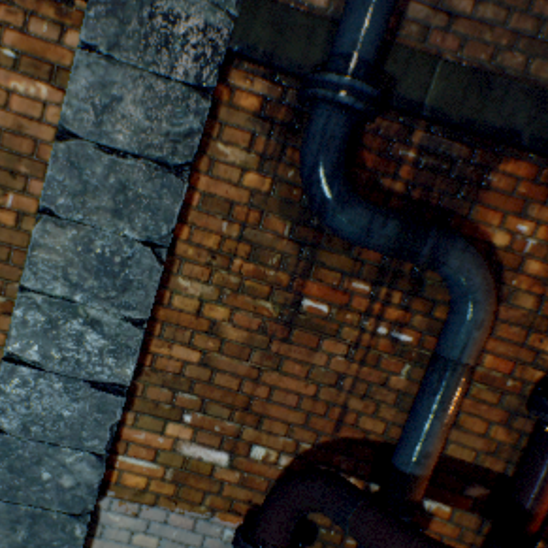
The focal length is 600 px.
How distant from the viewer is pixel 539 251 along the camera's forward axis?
346 centimetres

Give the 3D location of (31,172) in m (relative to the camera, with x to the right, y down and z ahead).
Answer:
(-1.24, -0.51, 3.00)

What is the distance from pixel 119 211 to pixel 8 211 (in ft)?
1.93

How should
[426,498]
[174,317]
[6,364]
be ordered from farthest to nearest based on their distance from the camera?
[426,498] → [174,317] → [6,364]

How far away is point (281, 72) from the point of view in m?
3.23

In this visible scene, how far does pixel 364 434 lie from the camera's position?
11.5 feet

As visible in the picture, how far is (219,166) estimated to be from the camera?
326cm

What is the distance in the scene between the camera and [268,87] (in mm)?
3270

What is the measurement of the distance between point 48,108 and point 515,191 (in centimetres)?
245

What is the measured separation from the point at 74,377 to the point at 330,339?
1.43 m

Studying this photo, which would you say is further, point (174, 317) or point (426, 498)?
point (426, 498)

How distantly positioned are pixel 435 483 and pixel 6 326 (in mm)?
2585

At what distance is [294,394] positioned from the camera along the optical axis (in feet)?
11.3

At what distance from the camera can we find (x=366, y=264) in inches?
135

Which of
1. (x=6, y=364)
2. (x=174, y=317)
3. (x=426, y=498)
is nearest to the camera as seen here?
(x=6, y=364)

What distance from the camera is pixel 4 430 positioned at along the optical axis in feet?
9.65

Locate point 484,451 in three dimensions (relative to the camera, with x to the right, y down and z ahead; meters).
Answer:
(1.18, 1.02, 3.51)

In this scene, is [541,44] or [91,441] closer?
[91,441]

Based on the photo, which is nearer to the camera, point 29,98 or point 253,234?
point 29,98

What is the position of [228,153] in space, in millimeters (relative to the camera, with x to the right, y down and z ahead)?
(-258, -615, 3263)

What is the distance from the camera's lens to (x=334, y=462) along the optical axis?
3507 millimetres

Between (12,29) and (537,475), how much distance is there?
11.2 feet

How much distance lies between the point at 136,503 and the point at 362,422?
141 cm
